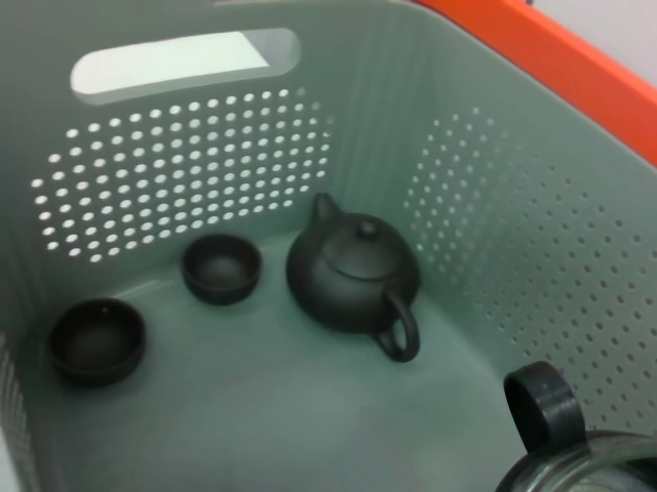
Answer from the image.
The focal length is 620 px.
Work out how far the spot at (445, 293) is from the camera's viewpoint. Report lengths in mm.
386 millimeters
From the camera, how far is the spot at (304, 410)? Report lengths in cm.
34.0 centimeters
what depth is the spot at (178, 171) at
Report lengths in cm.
34.5 centimeters
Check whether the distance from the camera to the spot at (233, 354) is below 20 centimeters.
no
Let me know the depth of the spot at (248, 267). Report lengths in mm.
388 millimeters
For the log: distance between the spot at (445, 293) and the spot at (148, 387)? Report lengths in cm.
18.2 centimeters
